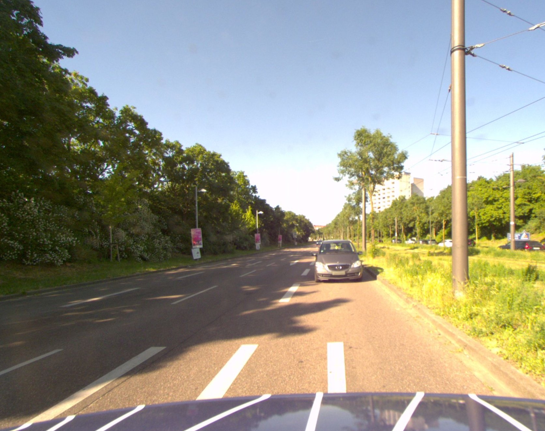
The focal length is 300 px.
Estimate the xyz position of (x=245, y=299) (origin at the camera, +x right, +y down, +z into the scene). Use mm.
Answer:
(-728, 2536, 8981)

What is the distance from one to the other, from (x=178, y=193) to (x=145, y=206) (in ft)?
33.1

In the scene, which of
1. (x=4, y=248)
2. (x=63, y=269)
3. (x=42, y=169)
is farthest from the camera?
(x=63, y=269)

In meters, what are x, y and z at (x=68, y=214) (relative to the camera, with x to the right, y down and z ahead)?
(-12.41, 0.08, 21.09)

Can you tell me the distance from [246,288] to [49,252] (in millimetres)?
11688

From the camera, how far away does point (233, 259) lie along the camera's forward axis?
1246 inches

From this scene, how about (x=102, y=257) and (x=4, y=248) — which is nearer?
(x=4, y=248)

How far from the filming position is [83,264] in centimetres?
1856

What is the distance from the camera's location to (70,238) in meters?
18.5

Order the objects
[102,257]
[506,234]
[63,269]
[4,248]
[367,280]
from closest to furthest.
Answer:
[367,280] < [4,248] < [63,269] < [102,257] < [506,234]

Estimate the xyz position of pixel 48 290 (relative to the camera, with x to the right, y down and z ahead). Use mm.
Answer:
(-8133, 2871, 12409)

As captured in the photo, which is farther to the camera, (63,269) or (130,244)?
(130,244)

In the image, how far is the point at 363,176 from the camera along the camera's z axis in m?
19.9

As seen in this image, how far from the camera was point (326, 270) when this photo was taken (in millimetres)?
10219

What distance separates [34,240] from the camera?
16.3 metres

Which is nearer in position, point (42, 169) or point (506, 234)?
point (42, 169)

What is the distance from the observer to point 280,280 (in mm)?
12668

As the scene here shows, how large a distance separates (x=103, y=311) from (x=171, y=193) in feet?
81.0

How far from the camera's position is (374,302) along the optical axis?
289 inches

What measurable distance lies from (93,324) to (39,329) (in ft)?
3.28

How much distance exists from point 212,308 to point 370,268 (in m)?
9.36

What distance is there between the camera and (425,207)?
44068mm

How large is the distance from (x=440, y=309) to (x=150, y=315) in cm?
661
